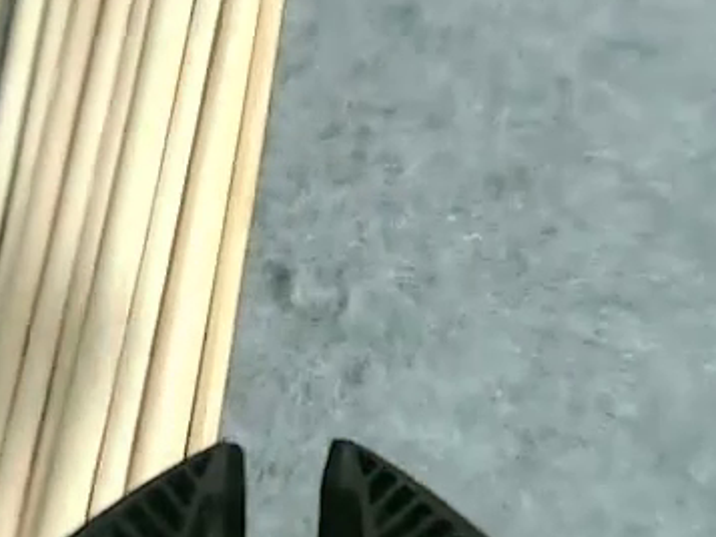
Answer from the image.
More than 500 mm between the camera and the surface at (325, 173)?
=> Nope.
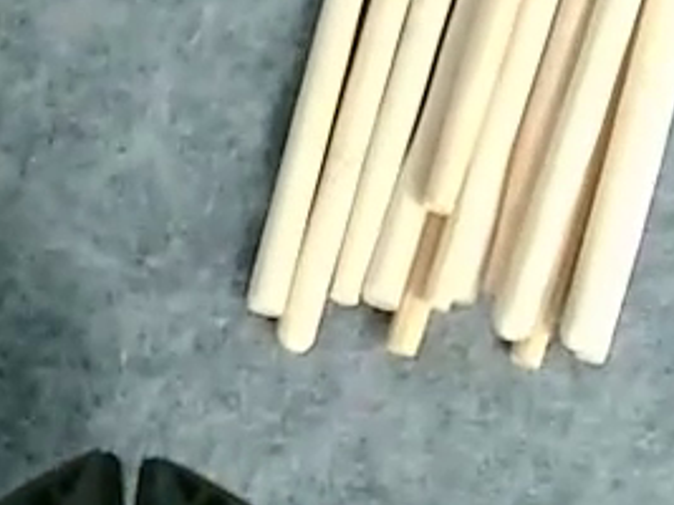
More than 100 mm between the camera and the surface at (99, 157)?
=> Yep.
